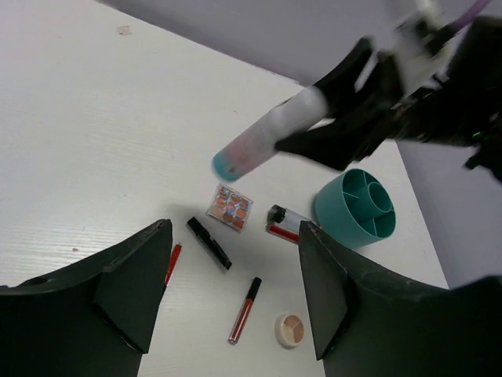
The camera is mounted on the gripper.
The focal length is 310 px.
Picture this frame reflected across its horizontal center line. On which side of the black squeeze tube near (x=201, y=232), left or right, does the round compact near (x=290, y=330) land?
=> right
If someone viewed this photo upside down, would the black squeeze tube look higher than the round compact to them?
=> no
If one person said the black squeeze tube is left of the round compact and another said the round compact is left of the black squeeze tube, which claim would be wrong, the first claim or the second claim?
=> the second claim
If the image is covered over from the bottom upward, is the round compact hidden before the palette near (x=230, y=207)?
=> yes
